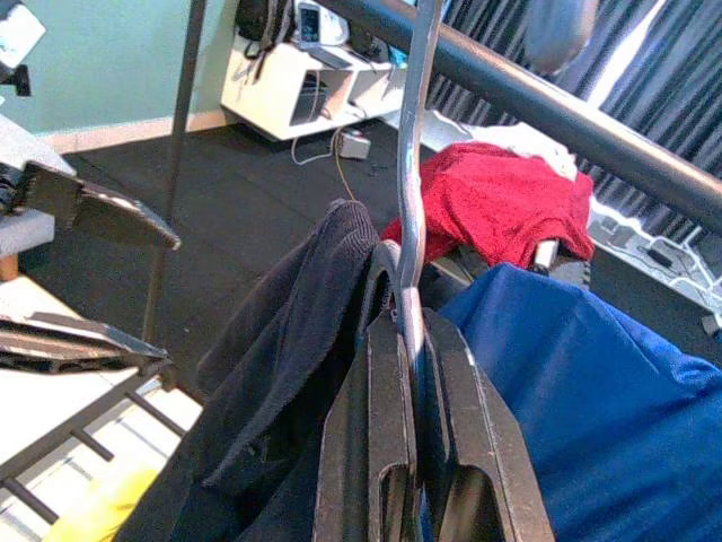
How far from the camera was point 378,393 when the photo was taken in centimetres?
7.4

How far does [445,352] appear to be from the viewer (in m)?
0.08

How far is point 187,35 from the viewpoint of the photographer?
0.56 metres

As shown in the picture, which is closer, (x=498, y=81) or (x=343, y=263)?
(x=343, y=263)

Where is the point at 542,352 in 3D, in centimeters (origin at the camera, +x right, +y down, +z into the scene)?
(11.2, 5.7, 28.2)

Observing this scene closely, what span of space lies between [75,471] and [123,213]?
0.81 m

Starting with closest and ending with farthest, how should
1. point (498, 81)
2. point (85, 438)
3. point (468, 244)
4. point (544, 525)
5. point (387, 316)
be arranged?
point (544, 525), point (387, 316), point (498, 81), point (85, 438), point (468, 244)

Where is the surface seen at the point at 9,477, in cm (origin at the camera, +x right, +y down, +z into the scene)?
(-51.8, 32.0, 66.5)

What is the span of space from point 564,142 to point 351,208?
0.334 ft

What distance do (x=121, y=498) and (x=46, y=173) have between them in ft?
2.08

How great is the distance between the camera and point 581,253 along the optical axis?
1.33 m

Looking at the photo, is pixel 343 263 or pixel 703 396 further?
pixel 703 396

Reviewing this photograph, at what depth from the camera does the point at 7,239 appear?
903 millimetres

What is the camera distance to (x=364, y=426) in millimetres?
70

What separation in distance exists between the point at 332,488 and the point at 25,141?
1124 mm

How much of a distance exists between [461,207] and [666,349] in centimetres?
106.0

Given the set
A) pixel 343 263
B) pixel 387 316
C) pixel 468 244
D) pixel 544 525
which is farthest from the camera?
pixel 468 244

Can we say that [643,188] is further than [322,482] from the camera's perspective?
Yes

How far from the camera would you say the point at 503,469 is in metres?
0.06

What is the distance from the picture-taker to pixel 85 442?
76.0cm

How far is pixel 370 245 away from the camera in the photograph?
0.14 metres

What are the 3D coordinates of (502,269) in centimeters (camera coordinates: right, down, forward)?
(9.7, 0.6, 31.4)

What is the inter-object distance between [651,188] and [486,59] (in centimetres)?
9.0
